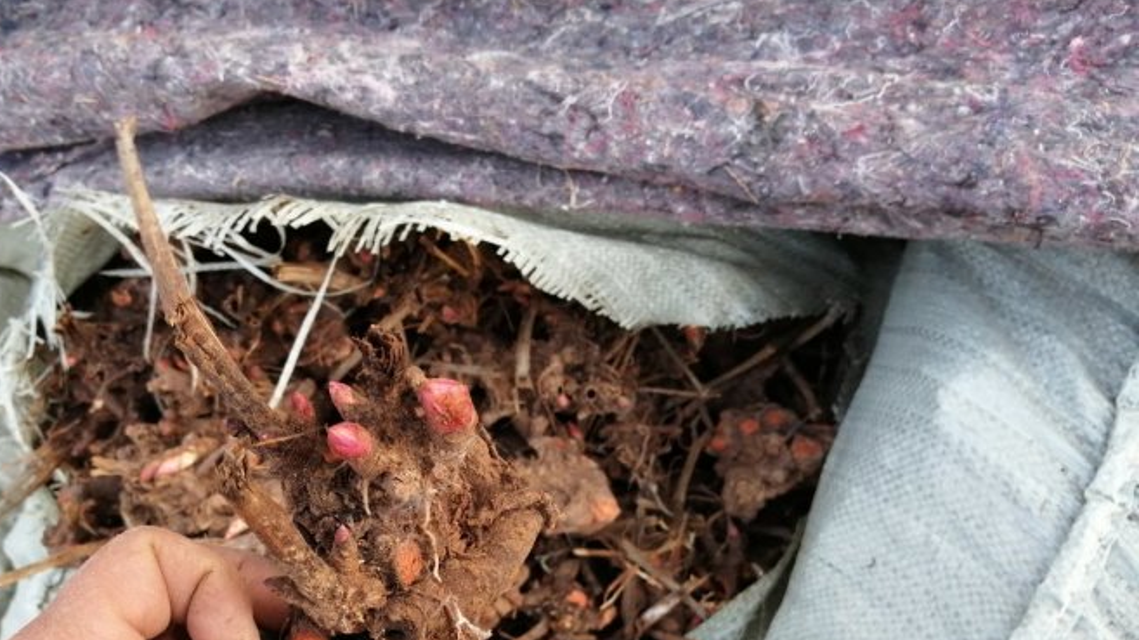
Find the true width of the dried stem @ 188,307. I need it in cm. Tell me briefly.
The estimated width of the dried stem @ 188,307 is 0.7 centimetres.

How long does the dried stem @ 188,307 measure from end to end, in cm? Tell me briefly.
Taking its longest dimension, the dried stem @ 188,307 measures about 9.9 centimetres.

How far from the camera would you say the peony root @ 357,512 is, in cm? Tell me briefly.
The camera sees the peony root @ 357,512 at a depth of 44.3 centimetres.

